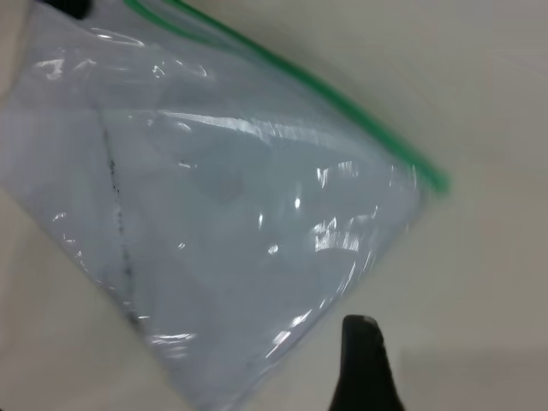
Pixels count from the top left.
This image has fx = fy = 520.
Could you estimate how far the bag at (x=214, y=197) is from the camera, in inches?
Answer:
Around 16.5 in.
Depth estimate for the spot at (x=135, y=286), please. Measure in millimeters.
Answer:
I'd say 413 mm.
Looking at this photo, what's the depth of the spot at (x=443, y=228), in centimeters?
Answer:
Approximately 37.4 cm.
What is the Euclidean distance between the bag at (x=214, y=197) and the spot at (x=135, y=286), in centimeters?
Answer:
Roughly 9.4 cm in a straight line.
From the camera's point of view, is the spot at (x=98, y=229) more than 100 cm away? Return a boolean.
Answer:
False
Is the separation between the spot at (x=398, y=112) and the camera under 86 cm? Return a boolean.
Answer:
True
